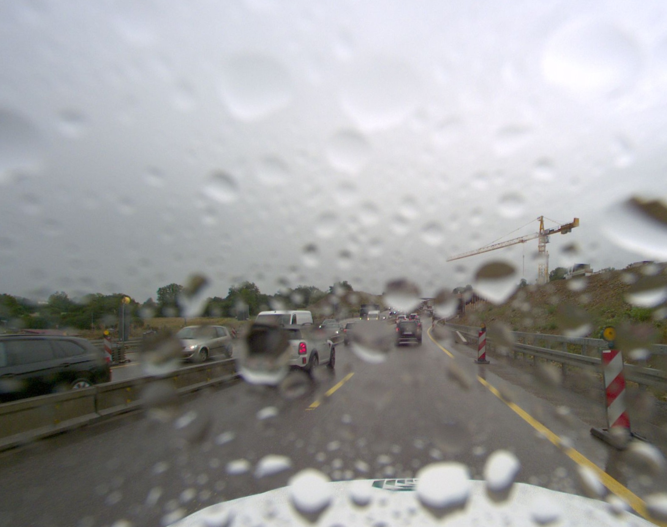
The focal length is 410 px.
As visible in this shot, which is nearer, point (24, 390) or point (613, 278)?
point (24, 390)

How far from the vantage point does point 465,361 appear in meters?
14.5

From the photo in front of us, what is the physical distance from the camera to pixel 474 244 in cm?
1484

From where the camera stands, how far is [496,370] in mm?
11929

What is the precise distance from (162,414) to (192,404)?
981 millimetres

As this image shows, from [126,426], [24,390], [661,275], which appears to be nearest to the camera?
[24,390]

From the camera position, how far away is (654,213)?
4.73 meters

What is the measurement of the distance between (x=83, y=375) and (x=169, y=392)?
1676 millimetres

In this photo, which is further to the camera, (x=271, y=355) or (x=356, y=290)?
(x=356, y=290)

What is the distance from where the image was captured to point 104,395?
7.54m

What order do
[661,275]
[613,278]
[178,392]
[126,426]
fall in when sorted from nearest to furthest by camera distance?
[126,426]
[178,392]
[661,275]
[613,278]

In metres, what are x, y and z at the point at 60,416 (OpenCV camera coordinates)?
(-4.01, 2.30, 6.61)

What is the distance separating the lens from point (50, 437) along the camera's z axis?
244 inches

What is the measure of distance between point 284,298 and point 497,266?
810 centimetres

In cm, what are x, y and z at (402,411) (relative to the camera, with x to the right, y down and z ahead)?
(121, 252, 674)

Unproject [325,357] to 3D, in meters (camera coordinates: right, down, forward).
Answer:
(-0.16, 2.50, 10.88)

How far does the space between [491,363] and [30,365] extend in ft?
42.2

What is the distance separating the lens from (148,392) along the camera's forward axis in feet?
30.2

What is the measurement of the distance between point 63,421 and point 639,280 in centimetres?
2654

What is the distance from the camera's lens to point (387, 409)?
693 centimetres

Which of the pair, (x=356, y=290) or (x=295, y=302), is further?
(x=356, y=290)

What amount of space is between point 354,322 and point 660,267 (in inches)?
753

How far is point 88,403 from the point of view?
7.10 m
